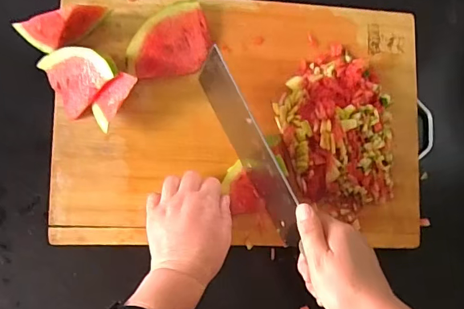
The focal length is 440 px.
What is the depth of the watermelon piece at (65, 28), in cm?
47.7
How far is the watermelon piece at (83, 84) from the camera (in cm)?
47.6
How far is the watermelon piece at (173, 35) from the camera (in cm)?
51.1
